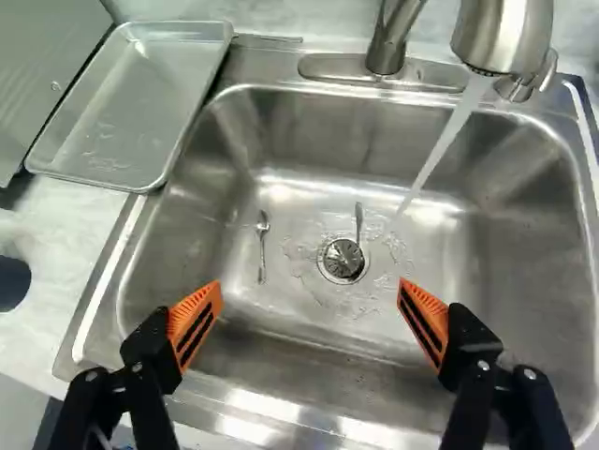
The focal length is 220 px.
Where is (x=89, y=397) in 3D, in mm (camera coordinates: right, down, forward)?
(-92, 68, 90)

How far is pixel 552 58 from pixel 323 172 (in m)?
0.365

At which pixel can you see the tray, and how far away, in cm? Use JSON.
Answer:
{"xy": [141, 104], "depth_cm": 35.6}

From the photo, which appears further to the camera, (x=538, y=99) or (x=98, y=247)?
(x=538, y=99)

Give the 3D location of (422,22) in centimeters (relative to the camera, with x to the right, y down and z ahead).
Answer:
(17.5, -32.4, 32.8)

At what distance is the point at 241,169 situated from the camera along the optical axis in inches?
18.71

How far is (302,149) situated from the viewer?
452 mm

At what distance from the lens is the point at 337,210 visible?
1.650 ft

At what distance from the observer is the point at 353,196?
502 mm

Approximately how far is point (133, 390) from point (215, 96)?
39.5cm

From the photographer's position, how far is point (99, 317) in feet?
0.859

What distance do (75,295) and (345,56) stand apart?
50.8 centimetres

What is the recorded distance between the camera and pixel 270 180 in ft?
1.683

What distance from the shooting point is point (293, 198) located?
1.679 ft

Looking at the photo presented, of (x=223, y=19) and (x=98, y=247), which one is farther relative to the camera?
(x=223, y=19)

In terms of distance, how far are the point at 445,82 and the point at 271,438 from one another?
1.643 ft

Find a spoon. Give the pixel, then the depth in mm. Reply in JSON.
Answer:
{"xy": [263, 246], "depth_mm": 495}

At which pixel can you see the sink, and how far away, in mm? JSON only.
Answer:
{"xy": [318, 127], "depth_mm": 398}

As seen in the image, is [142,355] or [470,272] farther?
[470,272]

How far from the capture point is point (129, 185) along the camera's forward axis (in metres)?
0.281

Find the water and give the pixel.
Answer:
[435, 155]
